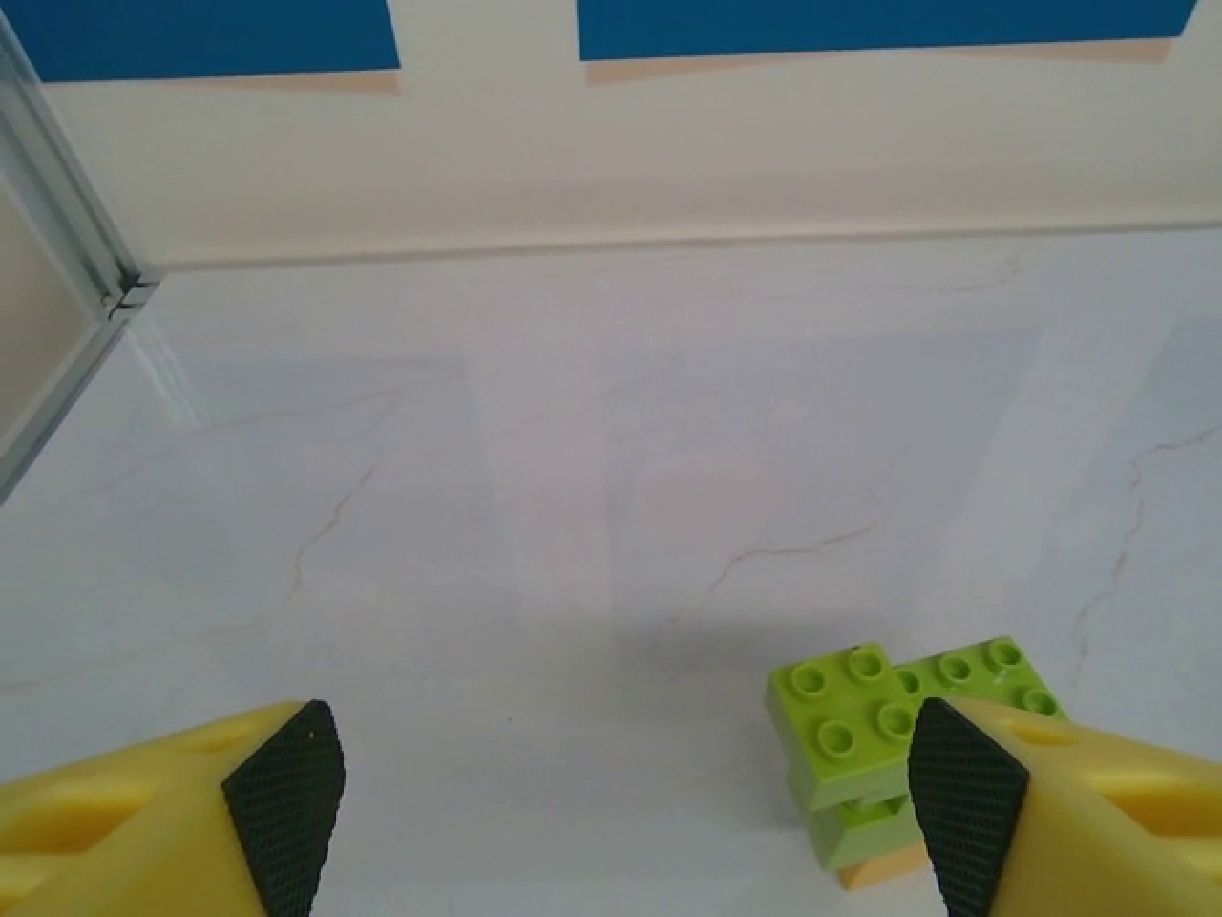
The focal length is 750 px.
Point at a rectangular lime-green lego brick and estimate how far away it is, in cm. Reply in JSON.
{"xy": [842, 711], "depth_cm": 19.1}
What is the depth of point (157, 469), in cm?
43.2
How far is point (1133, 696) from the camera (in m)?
0.317
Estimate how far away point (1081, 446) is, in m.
0.421
